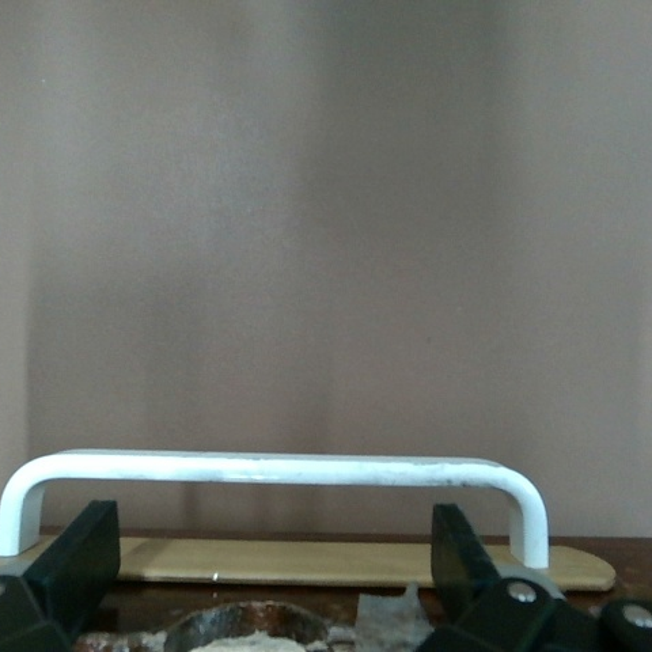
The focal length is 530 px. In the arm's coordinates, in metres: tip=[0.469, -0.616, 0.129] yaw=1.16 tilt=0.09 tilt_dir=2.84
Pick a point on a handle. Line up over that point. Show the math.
Handle: at (21, 505)
Going straight down, the gripper lands at: (295, 442)
Gap right in the image ~ -0.083 m
Gap up in the image ~ 0.008 m (measured in the arm's xy plane; from this camera angle, the point appears below the landing spot)
Image right, in the arm's axes = (cos(yaw), sin(yaw)) = (cos(1.16), sin(1.16)) = (0.399, 0.917)
Image up, in the arm's axes = (-sin(yaw), cos(yaw)) = (-0.917, 0.399)
Move = gap right * image right + gap up * image up = -0.083 * (0.399, 0.917) + 0.008 * (-0.917, 0.399) = (-0.040, -0.073) m
Goal = tip + move = (0.469, -0.616) + (-0.040, -0.073) = (0.429, -0.689) m
Distance to move = sqrt((-0.040)**2 + (-0.073)**2) = 0.083 m
Lined up already (within 0.02 m)? 0.083 >= 0.02, so no
